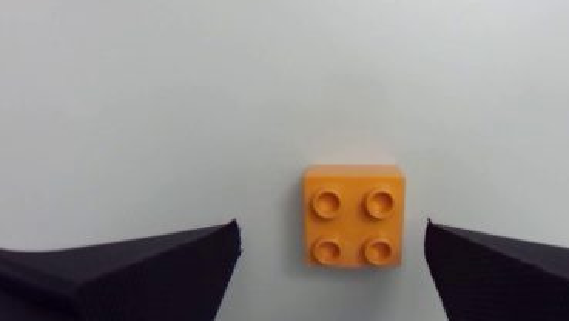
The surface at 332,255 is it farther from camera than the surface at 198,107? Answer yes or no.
no

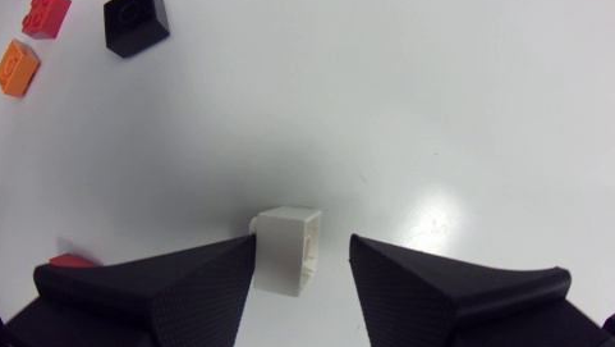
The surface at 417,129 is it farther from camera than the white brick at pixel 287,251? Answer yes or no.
yes

